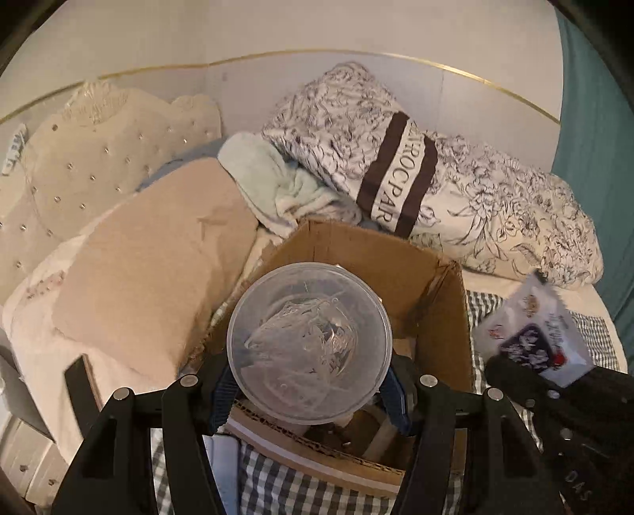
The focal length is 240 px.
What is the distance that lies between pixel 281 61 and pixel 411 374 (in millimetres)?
1459

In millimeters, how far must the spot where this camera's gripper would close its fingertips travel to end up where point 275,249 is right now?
167

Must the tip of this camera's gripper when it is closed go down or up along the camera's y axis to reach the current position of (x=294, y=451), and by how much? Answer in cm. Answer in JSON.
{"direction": "down", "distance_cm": 9.2}

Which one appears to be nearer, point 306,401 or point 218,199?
point 306,401

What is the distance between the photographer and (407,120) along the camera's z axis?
483 mm

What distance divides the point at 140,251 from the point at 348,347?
397mm

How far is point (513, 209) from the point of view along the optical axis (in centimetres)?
44.1

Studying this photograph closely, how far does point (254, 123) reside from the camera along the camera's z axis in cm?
122.6

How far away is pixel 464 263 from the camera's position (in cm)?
49.0

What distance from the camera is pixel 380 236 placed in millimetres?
320

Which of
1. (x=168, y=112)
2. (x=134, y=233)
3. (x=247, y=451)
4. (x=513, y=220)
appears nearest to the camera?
(x=247, y=451)

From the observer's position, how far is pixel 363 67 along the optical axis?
705 millimetres

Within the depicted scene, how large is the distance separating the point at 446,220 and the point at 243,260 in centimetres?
42.5

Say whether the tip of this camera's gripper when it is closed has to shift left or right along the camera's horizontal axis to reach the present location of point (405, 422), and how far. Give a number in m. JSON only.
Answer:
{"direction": "right", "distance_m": 0.032}

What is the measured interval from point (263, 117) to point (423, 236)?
3.903 ft

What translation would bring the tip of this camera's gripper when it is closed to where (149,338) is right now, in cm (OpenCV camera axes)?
(-19.6, 4.8, 11.9)

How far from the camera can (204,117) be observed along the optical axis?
1.119 meters

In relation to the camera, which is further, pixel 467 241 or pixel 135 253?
pixel 467 241

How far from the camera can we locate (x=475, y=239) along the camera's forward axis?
443 millimetres

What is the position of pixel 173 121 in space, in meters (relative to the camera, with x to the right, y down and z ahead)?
(-0.689, -0.772, 0.937)

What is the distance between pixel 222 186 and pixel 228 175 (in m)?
0.046

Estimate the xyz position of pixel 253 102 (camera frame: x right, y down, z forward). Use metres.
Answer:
(-0.319, -0.980, 1.146)

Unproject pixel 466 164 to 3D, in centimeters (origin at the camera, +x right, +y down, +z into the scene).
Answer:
(42.2, -28.5, 50.4)

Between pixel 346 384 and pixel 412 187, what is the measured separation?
0.470 meters

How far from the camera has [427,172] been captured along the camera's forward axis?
44.4cm

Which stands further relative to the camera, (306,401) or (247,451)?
(247,451)

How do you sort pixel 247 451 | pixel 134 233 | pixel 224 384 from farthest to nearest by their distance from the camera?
pixel 134 233 > pixel 247 451 > pixel 224 384
